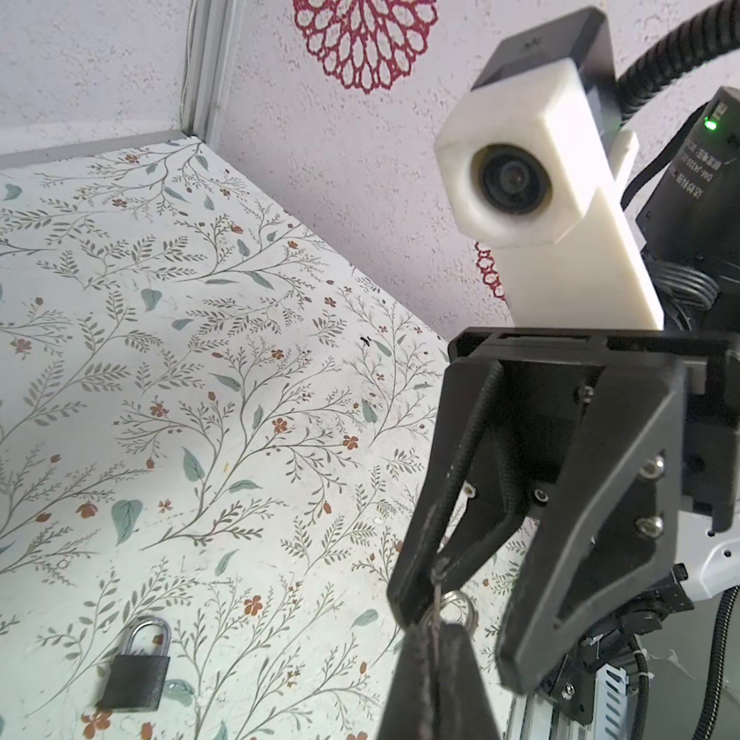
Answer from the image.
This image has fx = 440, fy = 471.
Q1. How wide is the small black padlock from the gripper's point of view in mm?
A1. 34 mm

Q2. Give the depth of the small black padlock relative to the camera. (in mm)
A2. 286 mm

